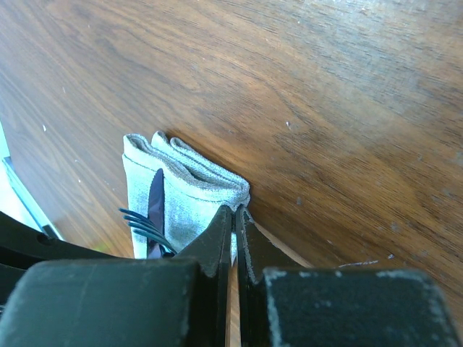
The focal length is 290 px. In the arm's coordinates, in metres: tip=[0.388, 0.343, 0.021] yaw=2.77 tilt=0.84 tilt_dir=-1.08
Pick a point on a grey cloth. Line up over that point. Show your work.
Grey cloth: pixel (198, 186)
Going straight down, the gripper lands at: (243, 207)
Gap right in the picture ≈ -0.015 m
Gap up in the picture ≈ 0.014 m
Picture right, in the arm's axes = (cos(yaw), sin(yaw)) = (cos(2.77), sin(2.77)) = (-0.932, 0.363)
Picture up, in the arm's axes = (-sin(yaw), cos(yaw)) = (-0.363, -0.932)
Move = gap right * picture right + gap up * picture up = -0.015 * (-0.932, 0.363) + 0.014 * (-0.363, -0.932) = (0.009, -0.018) m
Goal = tip + move = (0.388, 0.343) + (0.009, -0.018) = (0.397, 0.325) m
Length of the move = sqrt(0.009^2 + (-0.018)^2) = 0.02012 m
Lined up already (within 0.02 m)? 0.02012 >= 0.02, so no
